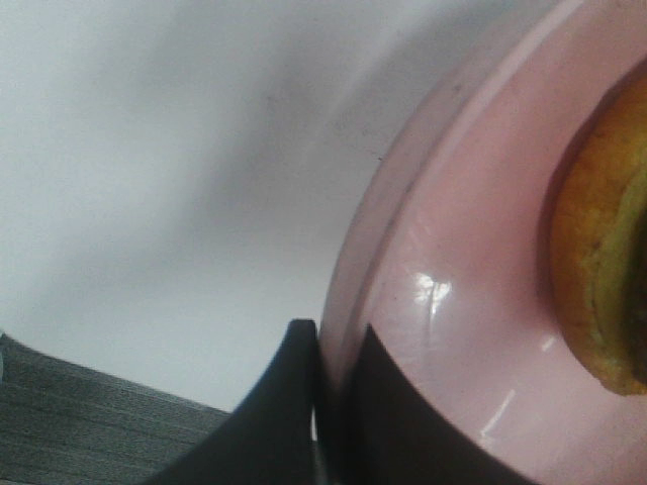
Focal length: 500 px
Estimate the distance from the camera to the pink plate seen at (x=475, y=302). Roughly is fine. approximately 0.13 m
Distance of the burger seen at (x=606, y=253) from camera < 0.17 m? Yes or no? yes
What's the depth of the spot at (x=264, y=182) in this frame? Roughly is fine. approximately 0.18 m
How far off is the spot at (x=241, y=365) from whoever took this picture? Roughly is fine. approximately 0.21 m
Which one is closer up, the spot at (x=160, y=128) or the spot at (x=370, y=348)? the spot at (x=370, y=348)
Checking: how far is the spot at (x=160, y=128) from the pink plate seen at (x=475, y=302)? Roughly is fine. approximately 0.11 m
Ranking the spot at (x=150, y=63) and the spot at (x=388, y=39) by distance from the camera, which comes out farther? the spot at (x=388, y=39)
